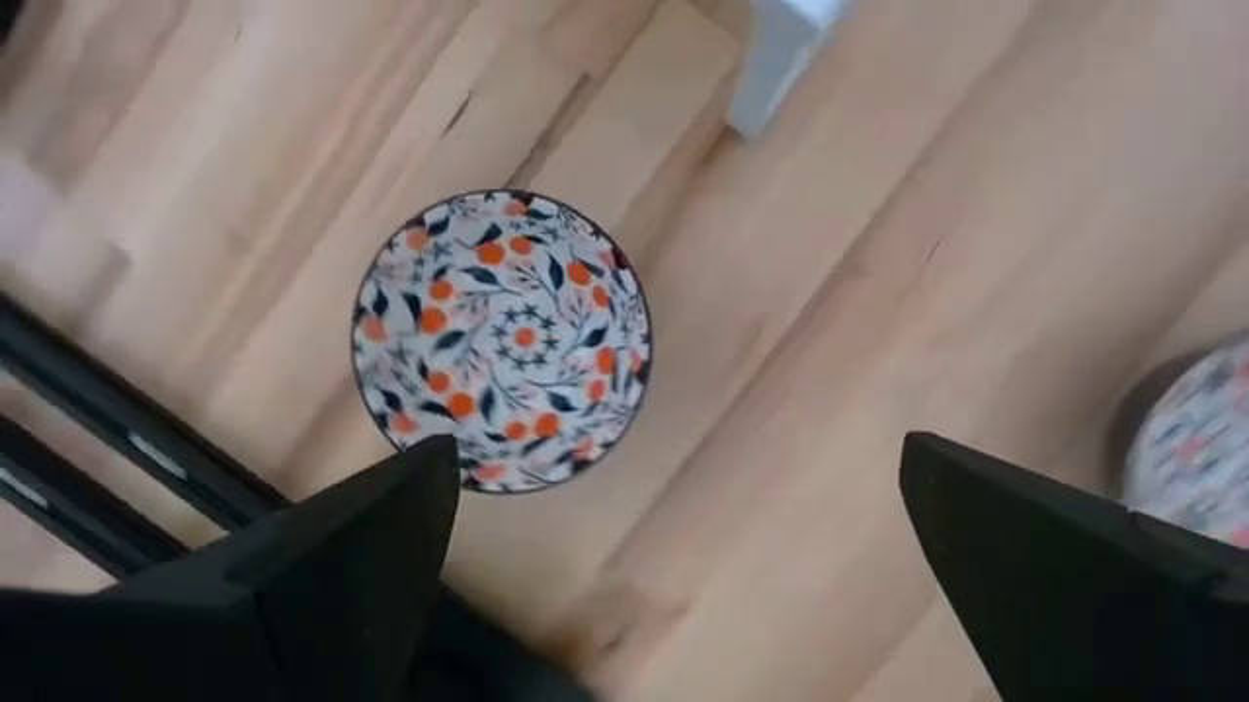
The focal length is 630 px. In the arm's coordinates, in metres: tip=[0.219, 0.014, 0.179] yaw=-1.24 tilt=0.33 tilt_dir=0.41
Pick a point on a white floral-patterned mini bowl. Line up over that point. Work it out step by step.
White floral-patterned mini bowl: pixel (500, 320)
Going straight down, the gripper lands at: (664, 389)
Offset right in the image ≈ -0.076 m
Offset up in the image ≈ 0.034 m
Image right, in the arm's axes = (cos(yaw), sin(yaw)) = (cos(-1.24), sin(-1.24)) = (0.325, -0.946)
Image up, in the arm's axes = (-sin(yaw), cos(yaw)) = (0.946, 0.325)
Move = offset right × image right + offset up × image up = -0.076 × (0.325, -0.946) + 0.034 × (0.946, 0.325) = (0.007, 0.083) m
Goal = tip + move = (0.219, 0.014) + (0.007, 0.083) = (0.226, 0.097) m
Length of the move = √(0.007² + 0.083²) = 0.083 m
Lined up before moving (within 0.02 m)? 0.083 ≥ 0.02, so no
